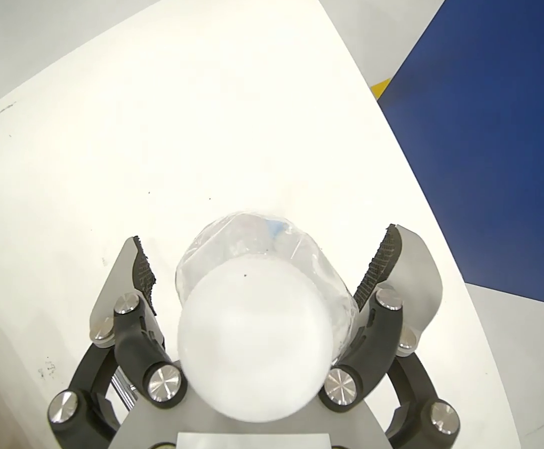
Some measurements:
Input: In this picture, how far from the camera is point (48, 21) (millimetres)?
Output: 958
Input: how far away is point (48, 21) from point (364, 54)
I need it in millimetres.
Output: 1395
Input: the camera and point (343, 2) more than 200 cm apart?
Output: no
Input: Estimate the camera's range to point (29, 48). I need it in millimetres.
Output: 961
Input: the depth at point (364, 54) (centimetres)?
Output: 87.1
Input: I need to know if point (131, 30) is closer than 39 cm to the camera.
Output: yes
